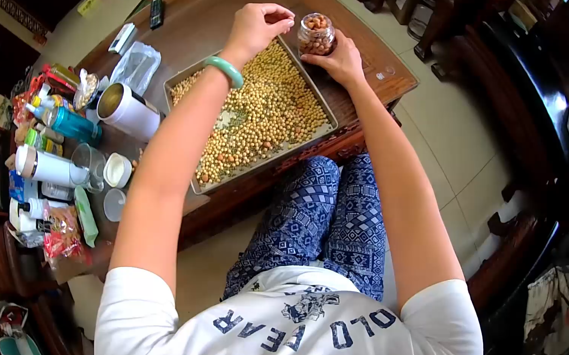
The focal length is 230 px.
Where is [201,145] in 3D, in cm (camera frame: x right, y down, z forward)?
(-11.7, -4.5, 31.0)

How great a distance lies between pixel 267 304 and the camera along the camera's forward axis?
0.925 feet

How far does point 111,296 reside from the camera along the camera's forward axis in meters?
0.156

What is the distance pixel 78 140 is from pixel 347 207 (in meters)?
0.707

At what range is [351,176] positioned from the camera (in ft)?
1.708

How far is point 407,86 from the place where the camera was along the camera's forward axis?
17.01 inches

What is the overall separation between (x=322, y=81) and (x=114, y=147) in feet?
2.241

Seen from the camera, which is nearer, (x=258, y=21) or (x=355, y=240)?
(x=258, y=21)

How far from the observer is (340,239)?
52.4cm

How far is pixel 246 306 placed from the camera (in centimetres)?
26.7

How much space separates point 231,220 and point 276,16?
21.31 inches

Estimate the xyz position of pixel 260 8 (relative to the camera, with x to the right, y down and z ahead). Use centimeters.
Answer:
(-3.1, -25.3, 27.9)

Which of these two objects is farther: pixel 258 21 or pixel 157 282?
pixel 258 21

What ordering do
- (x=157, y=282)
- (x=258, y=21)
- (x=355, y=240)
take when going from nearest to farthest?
(x=157, y=282) → (x=258, y=21) → (x=355, y=240)

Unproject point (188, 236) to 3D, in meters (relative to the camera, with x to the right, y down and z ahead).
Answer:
(-0.285, 0.180, 0.638)

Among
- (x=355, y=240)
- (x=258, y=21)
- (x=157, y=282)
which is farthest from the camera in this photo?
(x=355, y=240)

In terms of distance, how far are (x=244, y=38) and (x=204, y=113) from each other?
0.406 feet

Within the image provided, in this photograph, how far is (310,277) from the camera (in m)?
0.425

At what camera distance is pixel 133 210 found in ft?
0.743

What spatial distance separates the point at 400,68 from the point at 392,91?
75mm

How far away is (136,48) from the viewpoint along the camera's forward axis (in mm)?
429

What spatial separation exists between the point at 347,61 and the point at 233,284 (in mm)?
553
